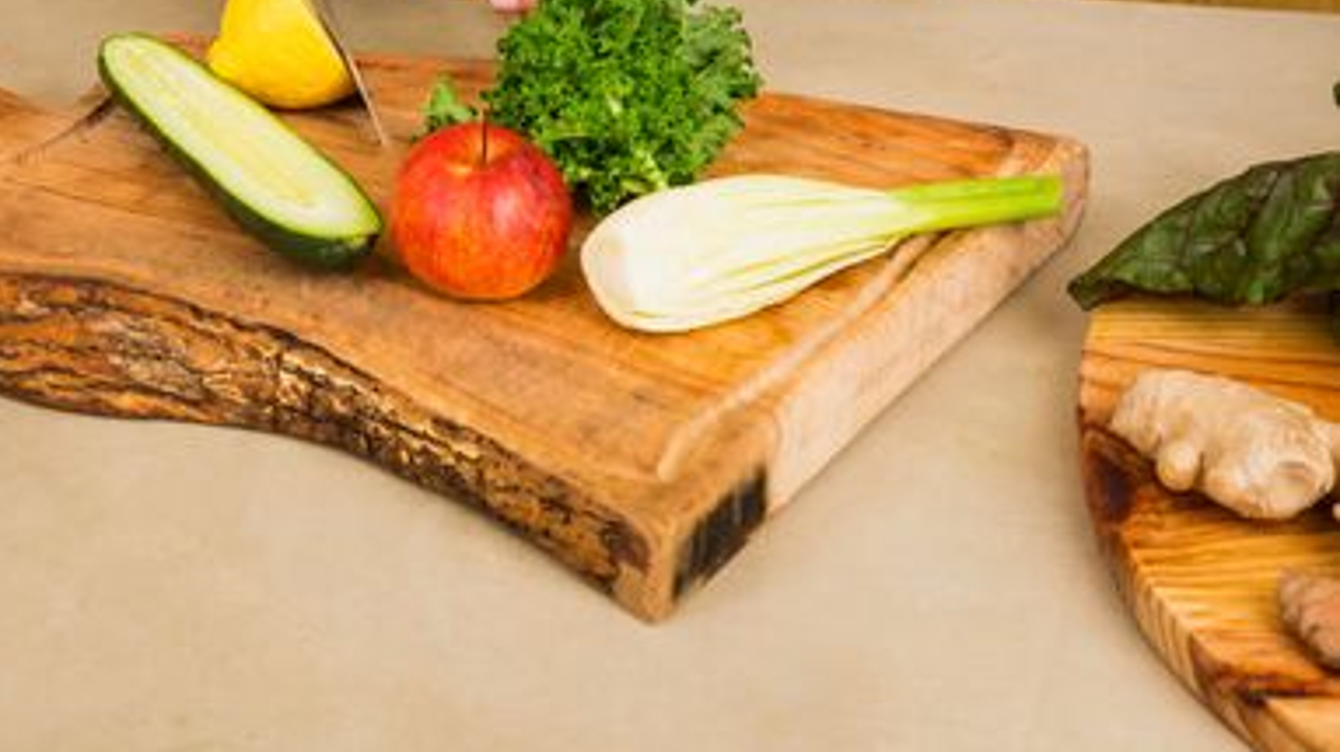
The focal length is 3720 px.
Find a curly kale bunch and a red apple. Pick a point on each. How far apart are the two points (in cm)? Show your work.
Curly kale bunch: at (621, 85), depth ≈ 153.8 cm
Red apple: at (481, 211), depth ≈ 145.6 cm
Difference in the image plane ≈ 7.7 cm
Depth difference = 153.8 - 145.6 = 8.2 cm
Total distance = sqrt(difference in the image plane^2 + depth difference^2) = sqrt(7.7^2 + 8.2^2) = 11.2 cm
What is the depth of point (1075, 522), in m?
1.406
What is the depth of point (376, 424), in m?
1.431
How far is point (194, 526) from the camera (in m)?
1.400
